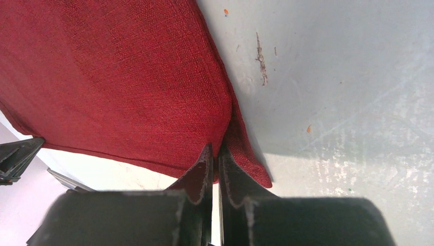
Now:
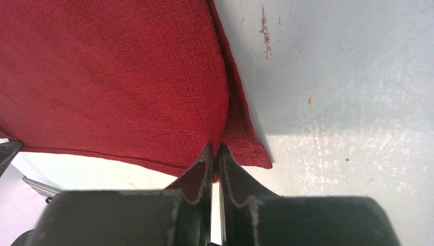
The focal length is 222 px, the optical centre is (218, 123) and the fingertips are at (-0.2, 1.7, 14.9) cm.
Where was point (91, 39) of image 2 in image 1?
[90, 48]
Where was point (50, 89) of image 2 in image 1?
[62, 94]
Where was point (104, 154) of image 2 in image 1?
[114, 155]
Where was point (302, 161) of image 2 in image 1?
[302, 185]
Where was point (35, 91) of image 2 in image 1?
[50, 96]
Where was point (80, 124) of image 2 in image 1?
[91, 127]
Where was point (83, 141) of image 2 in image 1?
[95, 143]
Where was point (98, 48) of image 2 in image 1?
[97, 56]
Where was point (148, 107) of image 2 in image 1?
[147, 114]
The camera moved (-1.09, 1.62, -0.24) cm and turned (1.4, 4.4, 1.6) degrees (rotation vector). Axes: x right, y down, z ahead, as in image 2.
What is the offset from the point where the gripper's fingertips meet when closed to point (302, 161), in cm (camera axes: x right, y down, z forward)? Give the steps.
In image 1: (302, 185)
Lens distortion: small
Corrected for the turn = (302, 185) rotated by (-1.4, -4.4, -1.6) degrees = (285, 187)
Disparity in y = 187 − 161 = 26 px
Pixels from centre = 187 − 123 = 64 px
Depth = (focal length × move down − pixels from centre × move ahead) ÷ disparity = (222 × 1.62 − 64 × (-0.24)) ÷ 26 = (359.64 − (-15.36)) ÷ 26 = 375 ÷ 26 = 14.4 cm
Right of the camera = (x − centre x) × depth ÷ focal length = (302 − 218) × 14.4 ÷ 222 = 5.4 cm
Down from the camera = (y − centre y) × depth ÷ focal length = (161 − 123) × 14.4 ÷ 222 = 2.5 cm
Offset = (right, down, depth) − fingertips = (5.4, 2.5, 14.4) − (-0.2, 1.7, 14.9) = (5.6, 0.8, -0.5) cm
Is that point where the fingertips would close? no
